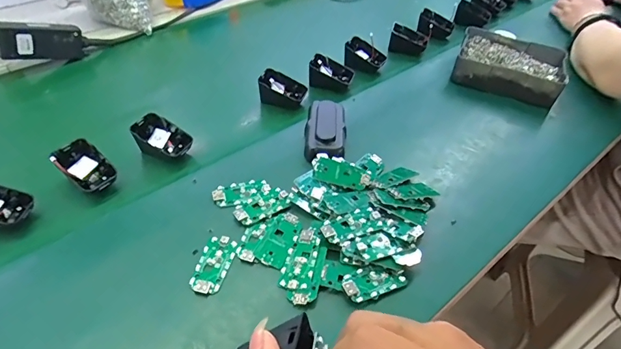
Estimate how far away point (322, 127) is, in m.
0.517
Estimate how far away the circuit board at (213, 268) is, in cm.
40.0
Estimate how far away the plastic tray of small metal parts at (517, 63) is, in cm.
66.3
